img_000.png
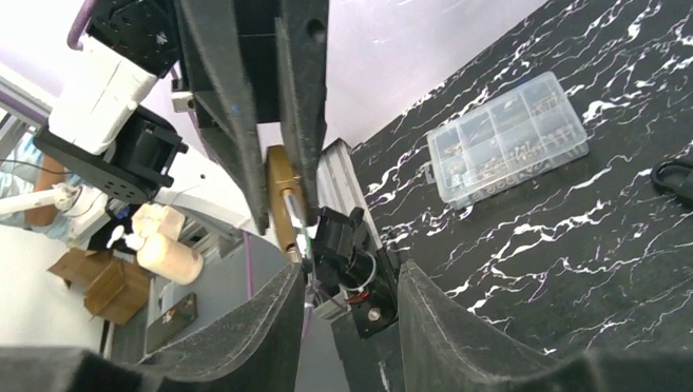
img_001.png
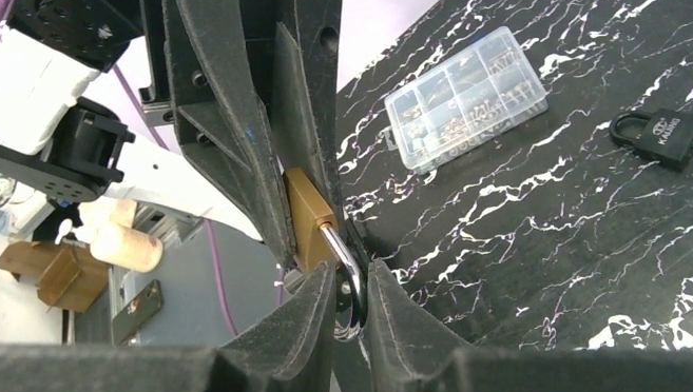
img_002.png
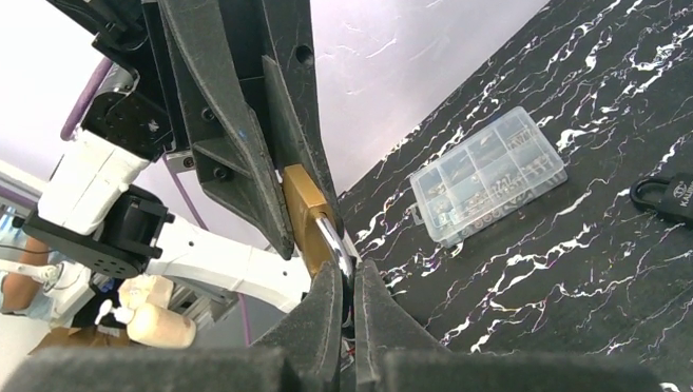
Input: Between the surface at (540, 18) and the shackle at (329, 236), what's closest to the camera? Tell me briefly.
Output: The closer one is the shackle at (329, 236).
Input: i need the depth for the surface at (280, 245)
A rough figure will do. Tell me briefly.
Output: It's about 177 mm away.
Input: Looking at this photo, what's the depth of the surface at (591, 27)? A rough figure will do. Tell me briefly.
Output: That's 712 mm.
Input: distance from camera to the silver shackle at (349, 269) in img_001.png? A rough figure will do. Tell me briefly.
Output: It's roughly 148 mm from the lens.
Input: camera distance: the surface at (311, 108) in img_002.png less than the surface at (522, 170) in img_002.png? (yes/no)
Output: yes
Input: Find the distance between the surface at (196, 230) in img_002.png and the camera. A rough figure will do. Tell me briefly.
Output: 544 mm.
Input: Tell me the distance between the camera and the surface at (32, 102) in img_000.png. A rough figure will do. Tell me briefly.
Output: That's 703 mm.
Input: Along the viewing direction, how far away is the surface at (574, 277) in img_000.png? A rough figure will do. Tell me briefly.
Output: I'd estimate 512 mm.
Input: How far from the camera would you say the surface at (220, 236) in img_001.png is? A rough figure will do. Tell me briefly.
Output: It's 866 mm away.
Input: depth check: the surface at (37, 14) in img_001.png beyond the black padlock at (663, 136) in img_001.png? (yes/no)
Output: no
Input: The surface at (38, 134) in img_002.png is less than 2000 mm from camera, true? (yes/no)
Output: yes
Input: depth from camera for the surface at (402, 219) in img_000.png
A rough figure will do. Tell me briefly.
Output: It's roughly 717 mm from the lens.
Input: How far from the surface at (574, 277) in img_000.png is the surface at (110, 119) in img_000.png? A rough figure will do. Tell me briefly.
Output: That's roughly 507 mm.
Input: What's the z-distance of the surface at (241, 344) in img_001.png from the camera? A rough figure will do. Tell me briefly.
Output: Roughly 80 mm.
